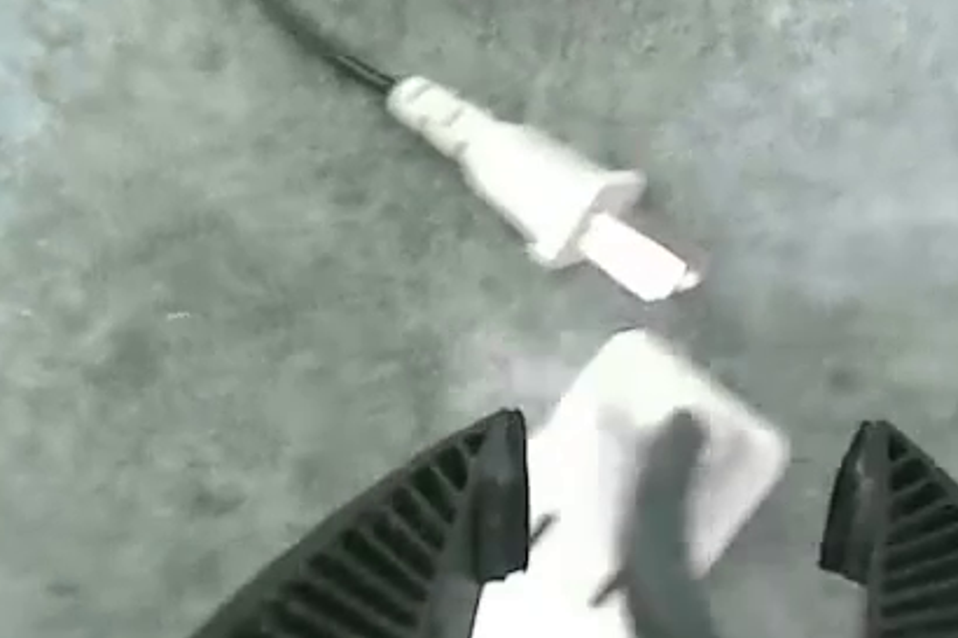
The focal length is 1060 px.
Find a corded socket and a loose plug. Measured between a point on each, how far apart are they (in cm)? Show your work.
Corded socket: pixel (720, 463), depth ≈ 16.2 cm
Loose plug: pixel (531, 188), depth ≈ 16.8 cm
Difference across the image ≈ 5.2 cm
Depth difference = 16.8 − 16.2 = 0.6 cm
Straight-line distance = √(difference across the image² + depth difference²) = √(5.2² + 0.6²) = 5.2 cm
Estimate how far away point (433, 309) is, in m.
0.179
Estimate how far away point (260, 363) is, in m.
0.182
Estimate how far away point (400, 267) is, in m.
0.180
